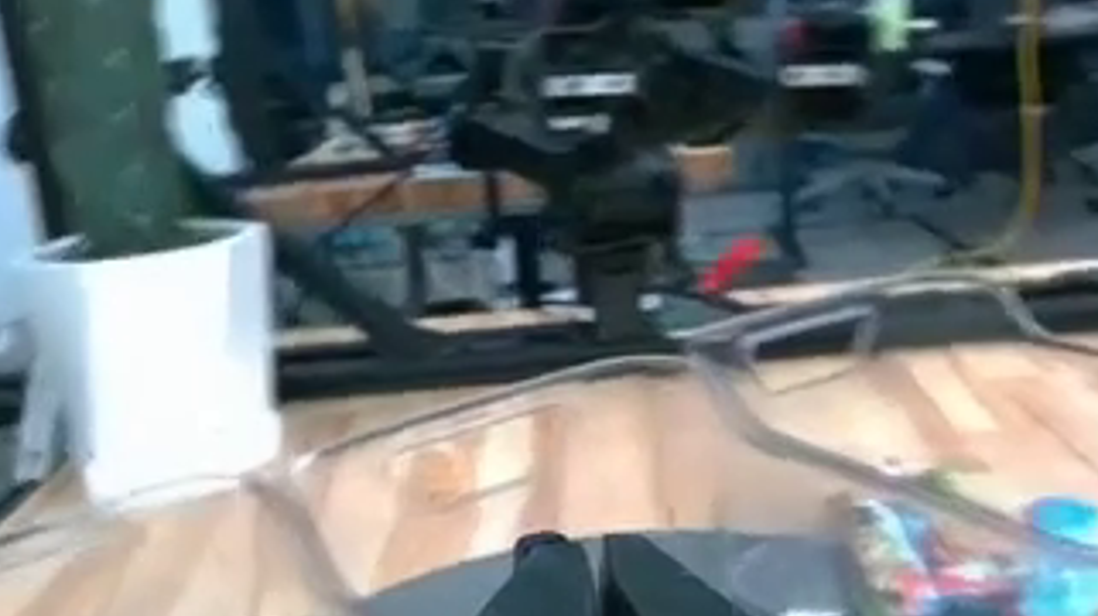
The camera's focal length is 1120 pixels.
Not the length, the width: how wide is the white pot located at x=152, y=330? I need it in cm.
12.7 cm

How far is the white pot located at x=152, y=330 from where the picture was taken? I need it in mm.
603 mm

